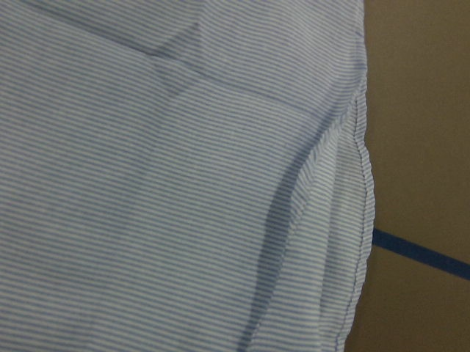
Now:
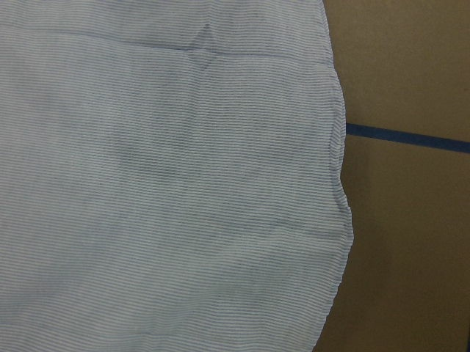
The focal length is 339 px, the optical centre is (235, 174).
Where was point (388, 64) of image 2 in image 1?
[432, 156]
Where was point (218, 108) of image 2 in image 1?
[188, 170]
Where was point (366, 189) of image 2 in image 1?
[383, 335]
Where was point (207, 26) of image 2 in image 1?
[195, 26]
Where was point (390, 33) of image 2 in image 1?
[438, 114]
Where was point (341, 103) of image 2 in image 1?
[372, 200]
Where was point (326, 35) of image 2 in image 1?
[364, 94]
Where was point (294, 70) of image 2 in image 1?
[316, 134]
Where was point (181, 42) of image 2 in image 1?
[143, 39]
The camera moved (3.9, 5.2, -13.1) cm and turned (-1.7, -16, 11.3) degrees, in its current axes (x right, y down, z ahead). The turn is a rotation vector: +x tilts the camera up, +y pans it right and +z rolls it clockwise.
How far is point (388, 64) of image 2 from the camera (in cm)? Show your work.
Match in image 1: (432, 156)
Lens distortion: small
Without the rotation = (432, 156) rotated by (1.7, 16, -11.3) degrees = (577, 81)
Parallax in x = 577 - 388 = 189 px
Pixels from centre = 577 - 235 = 342 px
Depth = (focal length · move right - pixels from centre · move ahead) / parallax = (339 · 3.9 - 342 · (-13.1)) / 189 = (1322.1 - (-4480.2)) / 189 = 5802.3 / 189 = 30.7 cm
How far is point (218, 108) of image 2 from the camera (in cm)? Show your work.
Match in image 1: (188, 170)
Lens distortion: small
Without the rotation = (188, 170) rotated by (1.7, 16, -11.3) degrees = (282, 160)
Parallax in x = 282 - 218 = 64 px
Pixels from centre = 282 - 235 = 47 px
Depth = (focal length · move right - pixels from centre · move ahead) / parallax = (339 · 3.9 - 47 · (-13.1)) / 64 = (1322.1 - (-615.7)) / 64 = 1937.8 / 64 = 30.3 cm
